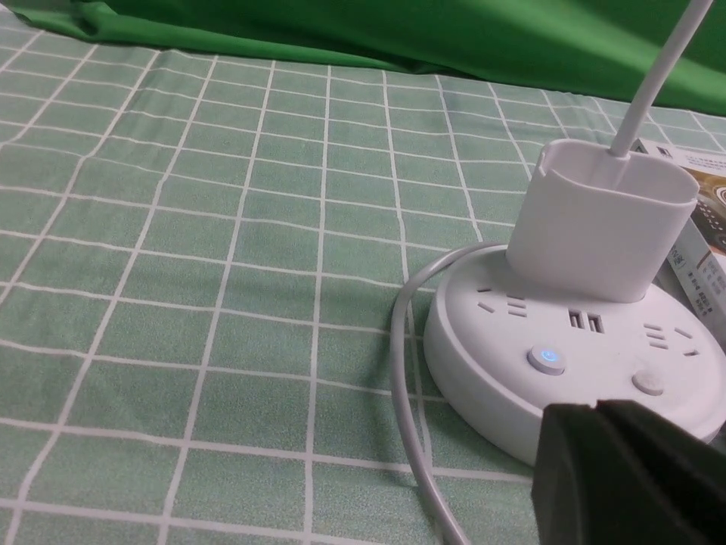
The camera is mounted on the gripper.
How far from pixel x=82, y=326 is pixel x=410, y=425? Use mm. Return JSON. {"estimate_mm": 153}
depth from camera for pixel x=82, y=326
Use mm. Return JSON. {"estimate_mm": 305}
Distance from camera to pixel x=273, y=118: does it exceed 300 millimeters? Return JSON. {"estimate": true}
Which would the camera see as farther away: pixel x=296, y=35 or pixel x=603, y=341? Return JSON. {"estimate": "pixel x=296, y=35"}
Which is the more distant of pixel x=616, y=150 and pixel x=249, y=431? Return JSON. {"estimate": "pixel x=616, y=150"}
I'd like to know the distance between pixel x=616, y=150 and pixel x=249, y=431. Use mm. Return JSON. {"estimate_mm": 208}
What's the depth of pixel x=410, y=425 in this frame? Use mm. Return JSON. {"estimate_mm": 285}
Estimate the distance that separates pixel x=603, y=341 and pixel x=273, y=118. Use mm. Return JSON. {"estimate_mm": 302}
